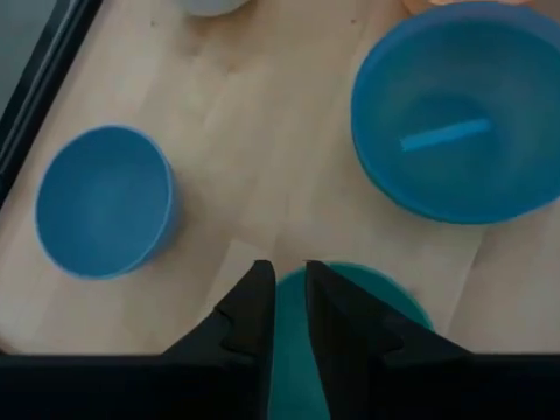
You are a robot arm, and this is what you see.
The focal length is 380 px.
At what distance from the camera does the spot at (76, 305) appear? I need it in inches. 16.1 inches.
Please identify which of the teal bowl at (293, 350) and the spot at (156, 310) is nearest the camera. The teal bowl at (293, 350).
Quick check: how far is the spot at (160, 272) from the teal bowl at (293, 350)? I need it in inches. 6.5 inches.
